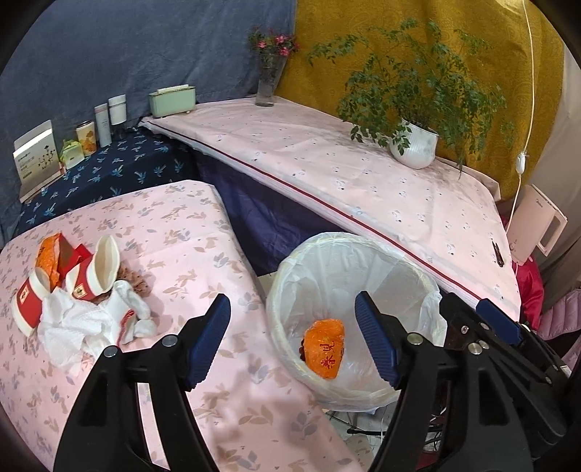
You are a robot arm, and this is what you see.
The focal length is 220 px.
Q1. Check which of the crumpled orange bag at <325, 349> and the white-lined trash bin at <327, 240> is farther from the camera.
A1. the crumpled orange bag

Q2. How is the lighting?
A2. The scene is brightly and fairly evenly lit.

Q3. For this image, determine the depth of point <431, 169>. I need it in millimetres.
A3. 659 mm

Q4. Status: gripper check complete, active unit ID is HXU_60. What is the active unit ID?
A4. HXU_60

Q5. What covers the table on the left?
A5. A pale pink floral tablecloth.

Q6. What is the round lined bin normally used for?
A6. It is normally used for holding trash.

